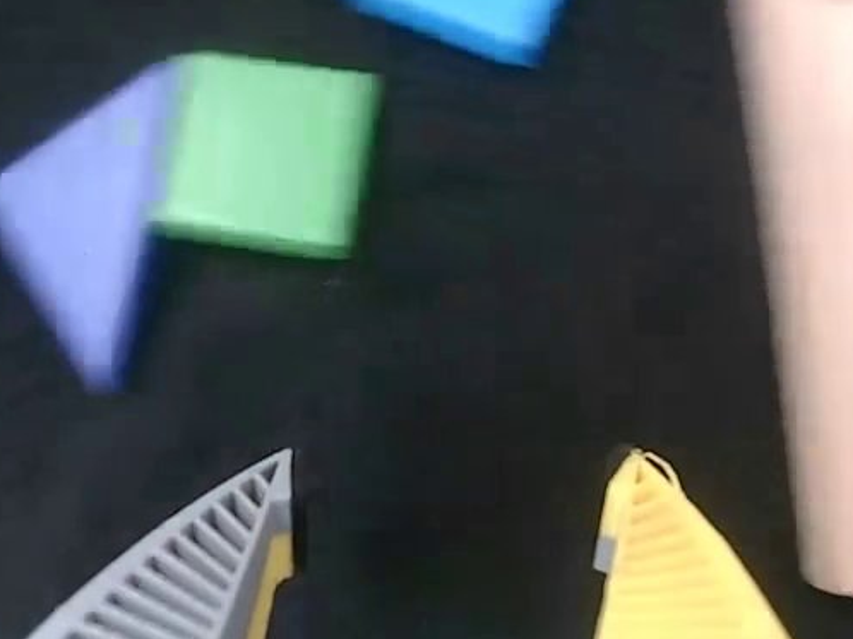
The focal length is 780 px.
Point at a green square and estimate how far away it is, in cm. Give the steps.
Pixel: (264, 151)
Endpoints: (172, 140), (366, 170)
Span in the image = sqrt((366 - 172)^2 + (170 - 140)^2) = 196 px
Real span ≈ 3.9 cm
Depth = focal length * real span / span in the image = 780 * 3.9 / 196 = 15.5 cm
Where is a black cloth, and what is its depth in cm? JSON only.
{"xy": [495, 297], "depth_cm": 15.5}
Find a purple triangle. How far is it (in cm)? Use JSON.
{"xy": [76, 237], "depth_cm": 15.7}
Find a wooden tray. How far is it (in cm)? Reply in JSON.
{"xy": [829, 262], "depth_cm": 14.8}
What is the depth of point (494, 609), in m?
0.15
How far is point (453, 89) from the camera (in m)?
0.16
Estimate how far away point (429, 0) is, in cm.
15.6
